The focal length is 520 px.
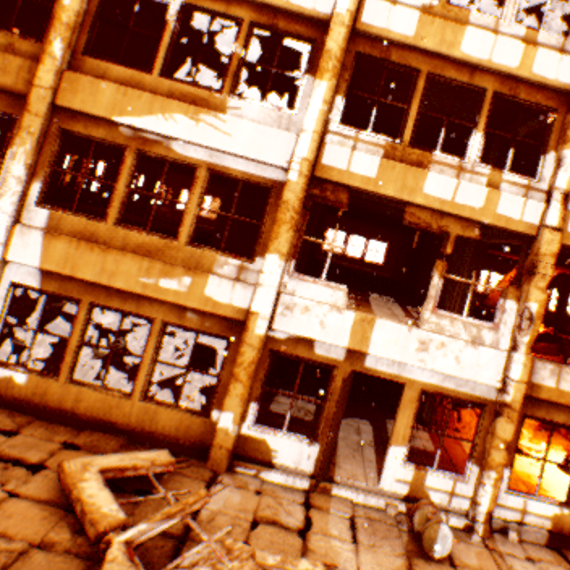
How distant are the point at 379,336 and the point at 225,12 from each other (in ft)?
22.9

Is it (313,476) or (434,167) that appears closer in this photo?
(434,167)

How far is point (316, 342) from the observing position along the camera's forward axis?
10215 mm

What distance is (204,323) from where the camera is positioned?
10386mm

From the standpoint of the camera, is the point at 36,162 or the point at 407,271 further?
the point at 407,271

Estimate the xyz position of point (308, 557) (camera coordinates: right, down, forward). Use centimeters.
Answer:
(43, 387, 820)

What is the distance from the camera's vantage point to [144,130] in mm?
10154

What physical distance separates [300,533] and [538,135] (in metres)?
11.4

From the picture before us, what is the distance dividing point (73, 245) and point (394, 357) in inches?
250

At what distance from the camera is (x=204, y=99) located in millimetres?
9993

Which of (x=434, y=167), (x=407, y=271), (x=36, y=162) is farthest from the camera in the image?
(x=407, y=271)

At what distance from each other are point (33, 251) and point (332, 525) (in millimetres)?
7224

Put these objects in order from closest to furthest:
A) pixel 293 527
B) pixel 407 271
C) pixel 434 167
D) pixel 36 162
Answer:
pixel 293 527 < pixel 434 167 < pixel 36 162 < pixel 407 271

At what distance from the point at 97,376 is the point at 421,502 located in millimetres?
7508

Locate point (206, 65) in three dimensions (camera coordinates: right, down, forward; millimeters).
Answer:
(-2487, -7165, 16554)

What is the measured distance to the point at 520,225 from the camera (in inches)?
374

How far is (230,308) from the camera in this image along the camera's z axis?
10.2 m

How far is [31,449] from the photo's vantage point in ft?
31.3

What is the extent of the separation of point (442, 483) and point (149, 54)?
15470mm

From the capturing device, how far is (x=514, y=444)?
1002 cm

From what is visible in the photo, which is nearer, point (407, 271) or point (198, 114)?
point (198, 114)

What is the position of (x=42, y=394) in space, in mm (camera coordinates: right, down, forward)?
(-4326, 1892, 10790)

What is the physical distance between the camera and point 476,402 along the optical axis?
10072 mm
